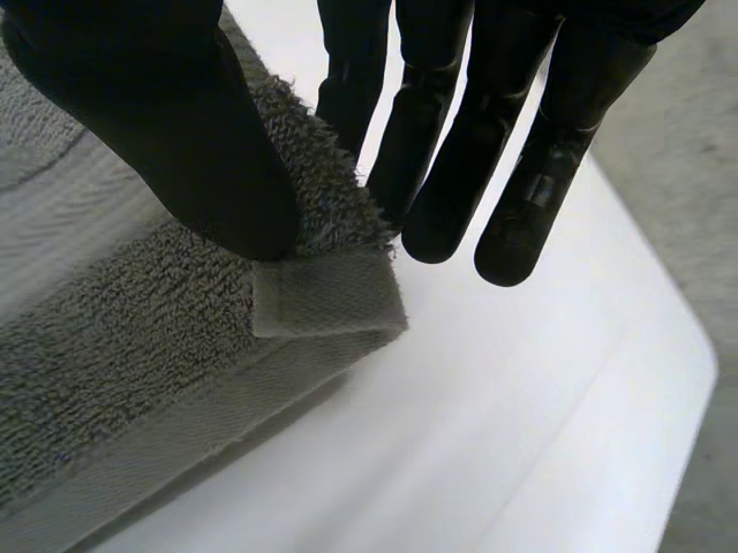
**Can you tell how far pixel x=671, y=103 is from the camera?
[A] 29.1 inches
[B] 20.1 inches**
B

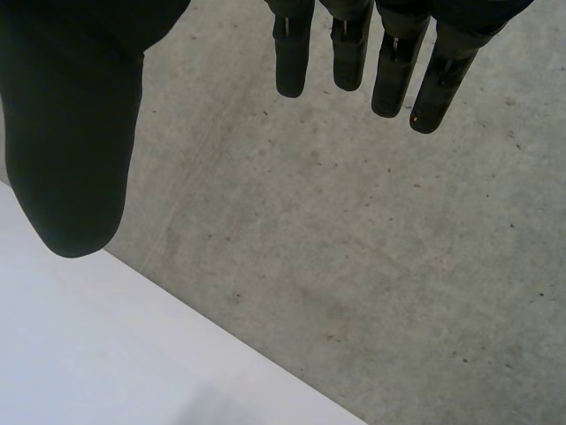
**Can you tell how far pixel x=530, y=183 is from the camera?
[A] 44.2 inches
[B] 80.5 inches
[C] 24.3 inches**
C

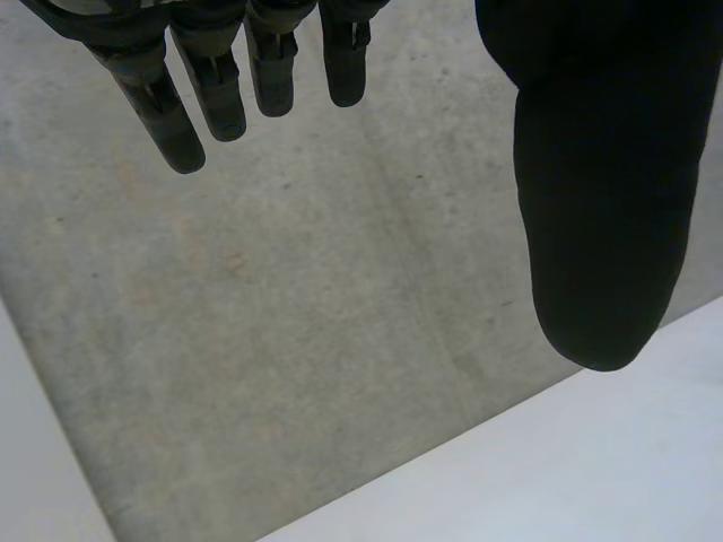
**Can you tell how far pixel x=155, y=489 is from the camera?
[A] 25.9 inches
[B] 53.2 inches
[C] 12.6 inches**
A

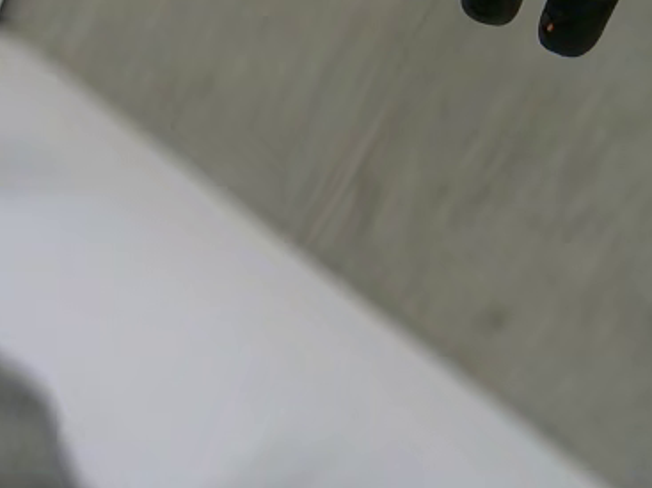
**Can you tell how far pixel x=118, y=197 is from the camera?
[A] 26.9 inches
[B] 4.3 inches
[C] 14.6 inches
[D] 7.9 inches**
A

